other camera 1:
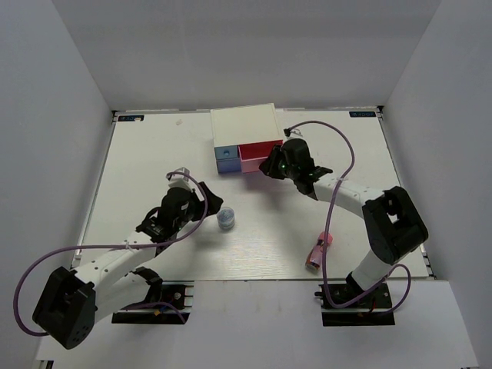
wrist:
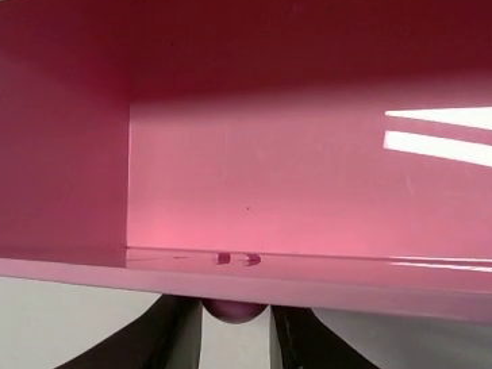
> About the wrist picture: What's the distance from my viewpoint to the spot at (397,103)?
16.4 centimeters
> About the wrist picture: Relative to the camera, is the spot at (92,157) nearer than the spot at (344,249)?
No
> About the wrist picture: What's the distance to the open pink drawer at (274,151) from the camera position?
18.3 centimeters
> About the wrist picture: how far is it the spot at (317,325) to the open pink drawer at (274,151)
9.1 centimeters
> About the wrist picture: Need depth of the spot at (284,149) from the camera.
18.1 centimeters
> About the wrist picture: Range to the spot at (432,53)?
16.0 centimeters
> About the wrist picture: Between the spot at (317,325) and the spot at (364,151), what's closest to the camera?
The spot at (317,325)
